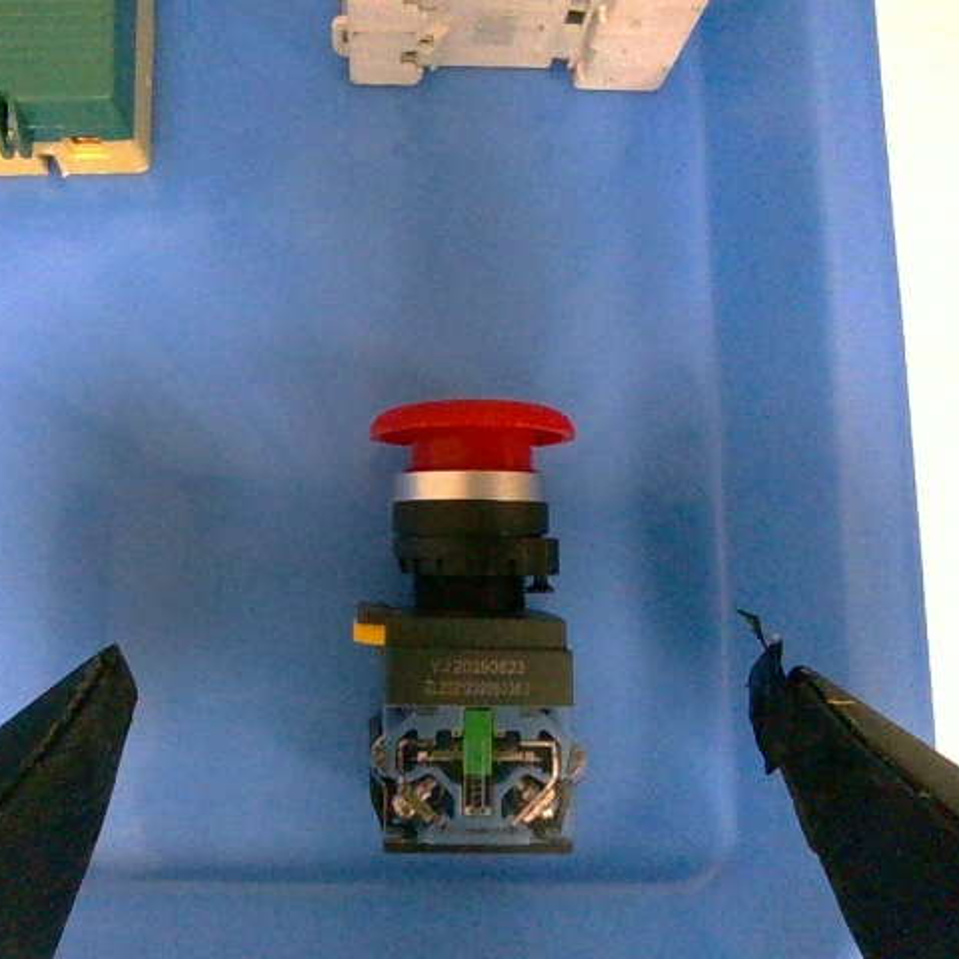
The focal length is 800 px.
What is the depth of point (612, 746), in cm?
16.3
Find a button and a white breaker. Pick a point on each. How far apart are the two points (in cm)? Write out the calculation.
Button: at (470, 620), depth ≈ 13.4 cm
White breaker: at (520, 36), depth ≈ 17.5 cm
Difference across the image ≈ 12.3 cm
Depth difference = 17.5 - 13.4 = 4.1 cm
Straight-line distance = √(difference across the image² + depth difference²) = √(12.3² + 4.1²) = 13.0 cm
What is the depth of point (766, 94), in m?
0.166
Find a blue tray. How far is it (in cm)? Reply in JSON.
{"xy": [130, 500], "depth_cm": 17.0}
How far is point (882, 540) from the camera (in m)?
0.143
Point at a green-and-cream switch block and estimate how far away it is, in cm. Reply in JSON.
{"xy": [20, 80], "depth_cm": 15.0}
